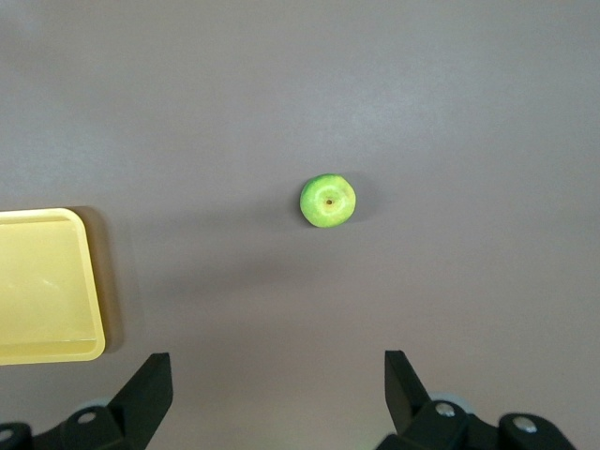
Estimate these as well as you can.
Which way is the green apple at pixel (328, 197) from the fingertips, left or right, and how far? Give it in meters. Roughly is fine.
right by 0.05

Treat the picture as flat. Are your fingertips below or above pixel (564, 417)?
Above.

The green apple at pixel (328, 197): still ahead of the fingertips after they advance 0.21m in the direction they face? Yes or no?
Yes.

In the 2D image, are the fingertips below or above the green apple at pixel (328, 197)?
Below.

